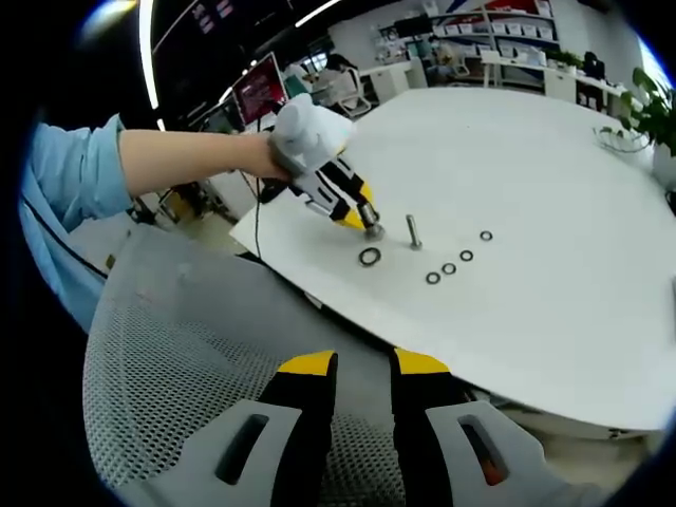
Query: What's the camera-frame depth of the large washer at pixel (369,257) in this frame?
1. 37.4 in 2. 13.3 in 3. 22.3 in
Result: 2
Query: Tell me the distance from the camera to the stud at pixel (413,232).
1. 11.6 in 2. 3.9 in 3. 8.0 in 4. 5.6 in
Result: 1
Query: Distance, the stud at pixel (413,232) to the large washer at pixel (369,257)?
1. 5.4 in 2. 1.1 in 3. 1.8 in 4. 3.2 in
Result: 4
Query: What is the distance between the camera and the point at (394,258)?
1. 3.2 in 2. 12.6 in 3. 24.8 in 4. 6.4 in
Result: 2
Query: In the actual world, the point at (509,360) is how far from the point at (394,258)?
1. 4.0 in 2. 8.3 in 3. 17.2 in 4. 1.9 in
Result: 2
